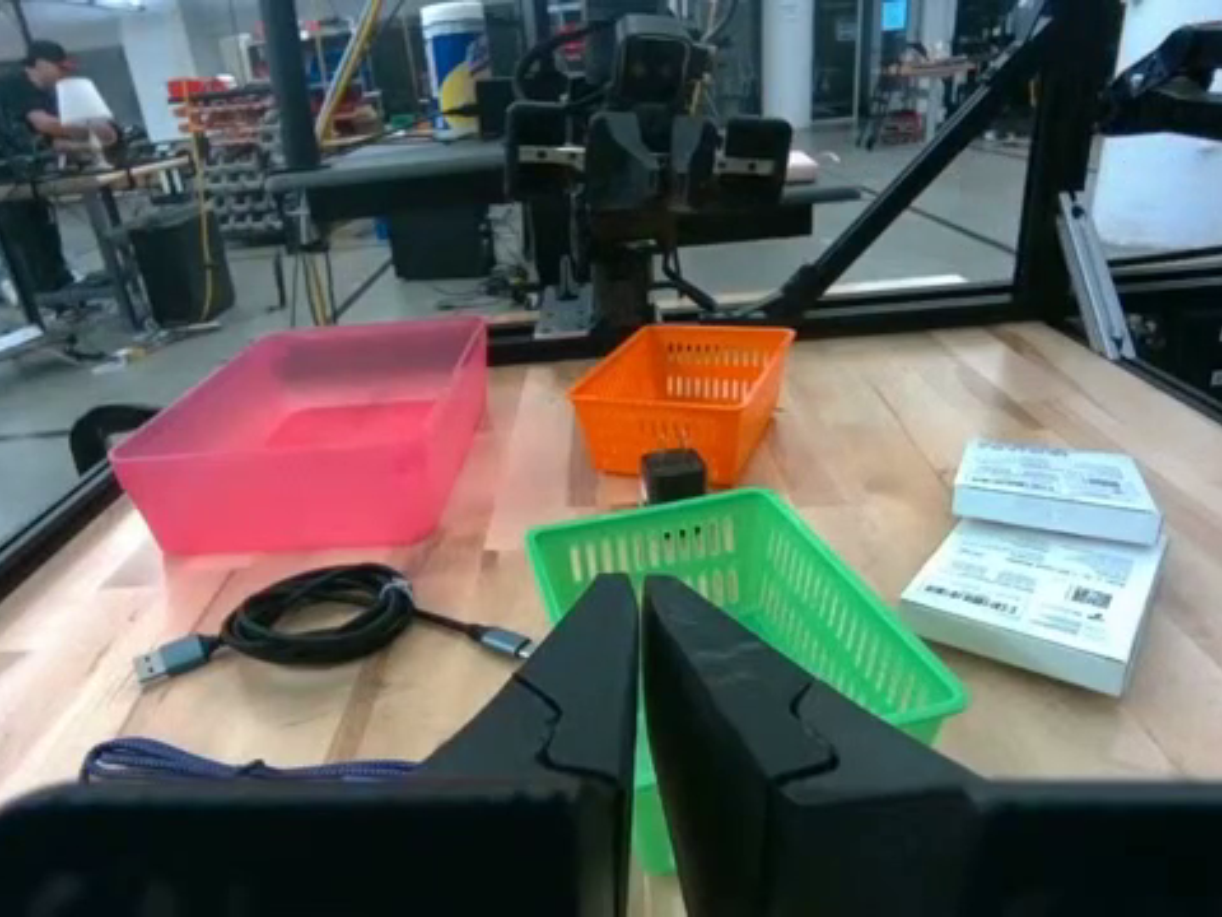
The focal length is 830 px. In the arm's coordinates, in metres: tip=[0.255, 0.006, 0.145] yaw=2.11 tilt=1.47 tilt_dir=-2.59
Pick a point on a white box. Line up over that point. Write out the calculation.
White box: pixel (1027, 597)
Spot straight below the gripper: below the image
Error right in the image ≈ 0.154 m
Error up in the image ≈ 0.170 m
Image right, in the arm's axes = (cos(yaw), sin(yaw)) = (cos(2.11), sin(2.11)) = (-0.513, 0.858)
Image up, in the arm's axes = (-sin(yaw), cos(yaw)) = (-0.858, -0.513)
Move = error right × image right + error up × image up = 0.154 × (-0.513, 0.858) + 0.170 × (-0.858, -0.513) = (-0.225, 0.045) m
New position = tip + move = (0.255, 0.006) + (-0.225, 0.045) = (0.030, 0.051) m
Distance to move = √((-0.225)² + 0.045²) = 0.229 m
Already lined up (within 0.02 m)? 0.229 ≥ 0.02, so no
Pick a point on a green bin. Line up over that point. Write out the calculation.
Green bin: pixel (734, 543)
Spot straight below the gripper: below the image
Error right in the image ≈ 0.053 m
Error up in the image ≈ 0.225 m
Image right, in the arm's axes = (cos(yaw), sin(yaw)) = (cos(2.11), sin(2.11)) = (-0.513, 0.858)
Image up, in the arm's axes = (-sin(yaw), cos(yaw)) = (-0.858, -0.513)
Move = error right × image right + error up × image up = 0.053 × (-0.513, 0.858) + 0.225 × (-0.858, -0.513) = (-0.220, -0.070) m
New position = tip + move = (0.255, 0.006) + (-0.220, -0.070) = (0.035, -0.064) m
Distance to move = √((-0.220)² + (-0.070)²) = 0.231 m
Already lined up (within 0.02 m)? 0.231 ≥ 0.02, so no
